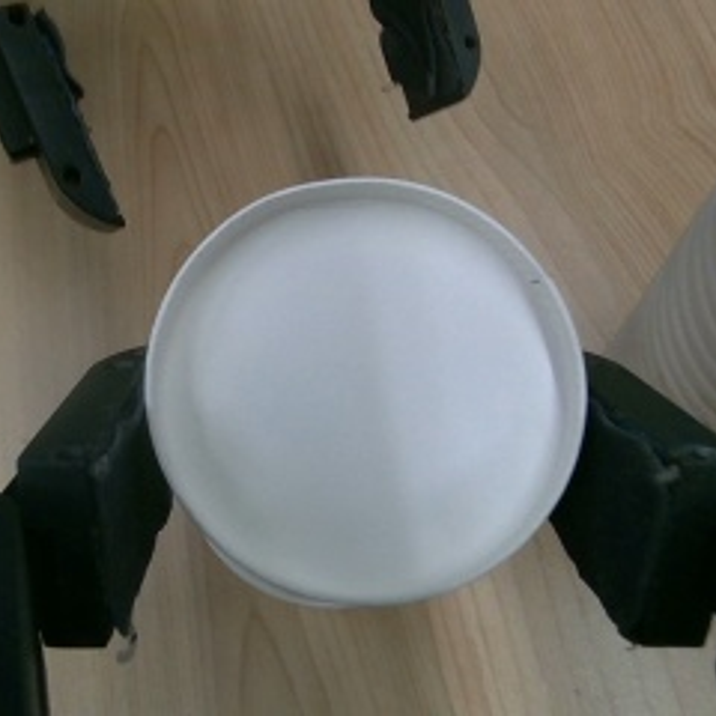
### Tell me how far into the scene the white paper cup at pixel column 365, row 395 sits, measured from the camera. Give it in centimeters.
8.2 cm

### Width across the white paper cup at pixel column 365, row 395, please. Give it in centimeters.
5.4 cm

